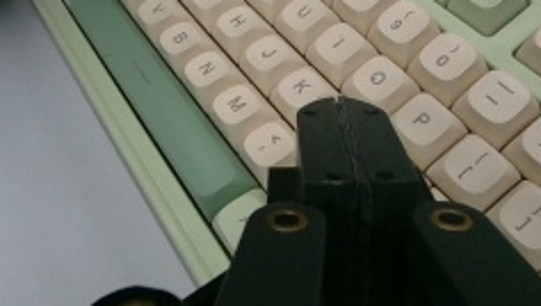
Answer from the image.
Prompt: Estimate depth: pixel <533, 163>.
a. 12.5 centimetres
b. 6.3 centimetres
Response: a

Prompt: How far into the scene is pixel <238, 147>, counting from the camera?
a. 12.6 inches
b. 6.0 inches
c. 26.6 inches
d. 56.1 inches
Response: b

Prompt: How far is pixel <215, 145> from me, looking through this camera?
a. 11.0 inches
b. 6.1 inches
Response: b

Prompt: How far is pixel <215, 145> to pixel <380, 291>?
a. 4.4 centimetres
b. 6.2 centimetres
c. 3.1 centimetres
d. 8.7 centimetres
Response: d

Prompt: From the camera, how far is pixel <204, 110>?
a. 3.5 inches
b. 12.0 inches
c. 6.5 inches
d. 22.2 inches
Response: c

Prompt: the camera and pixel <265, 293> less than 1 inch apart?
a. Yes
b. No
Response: b

